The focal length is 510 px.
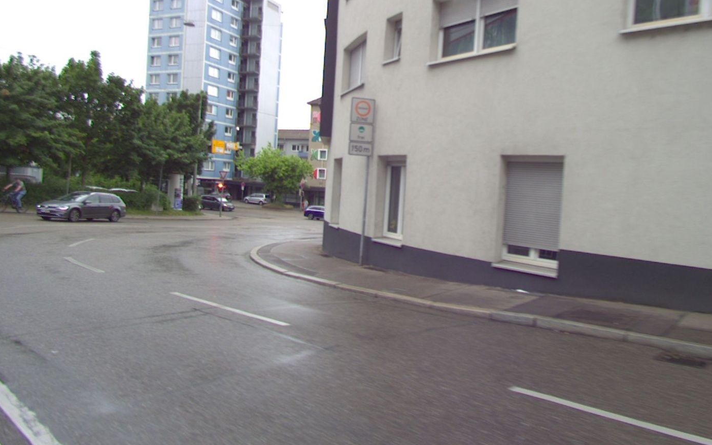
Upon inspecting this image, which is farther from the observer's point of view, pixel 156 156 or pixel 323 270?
pixel 156 156

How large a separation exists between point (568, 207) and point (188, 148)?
38.3 metres

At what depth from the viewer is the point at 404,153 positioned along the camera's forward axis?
469 inches

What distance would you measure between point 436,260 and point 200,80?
72.9m

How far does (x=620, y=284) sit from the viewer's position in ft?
25.6

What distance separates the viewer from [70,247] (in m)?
14.9

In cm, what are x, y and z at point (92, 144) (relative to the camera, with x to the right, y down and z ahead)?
(-1774, -516, 3570)

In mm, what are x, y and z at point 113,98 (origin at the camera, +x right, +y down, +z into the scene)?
(-16185, -8081, 35019)

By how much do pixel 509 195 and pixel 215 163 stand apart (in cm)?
7507

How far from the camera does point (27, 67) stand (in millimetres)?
31326

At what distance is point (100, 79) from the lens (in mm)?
37012

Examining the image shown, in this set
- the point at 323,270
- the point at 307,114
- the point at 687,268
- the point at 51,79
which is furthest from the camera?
the point at 307,114

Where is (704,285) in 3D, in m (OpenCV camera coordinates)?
(4.93, 0.87, 7.03)

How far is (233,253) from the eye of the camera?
1659 centimetres

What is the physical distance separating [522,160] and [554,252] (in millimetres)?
1738

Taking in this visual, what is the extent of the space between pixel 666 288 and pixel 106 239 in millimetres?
16353

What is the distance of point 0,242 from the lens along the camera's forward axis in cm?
1490

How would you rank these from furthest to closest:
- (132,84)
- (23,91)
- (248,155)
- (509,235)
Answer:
(248,155) → (132,84) → (23,91) → (509,235)

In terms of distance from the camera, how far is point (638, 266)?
25.0ft

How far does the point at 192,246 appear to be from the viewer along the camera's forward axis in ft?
57.0

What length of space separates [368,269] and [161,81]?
76836mm

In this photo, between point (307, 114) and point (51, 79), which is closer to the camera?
point (51, 79)
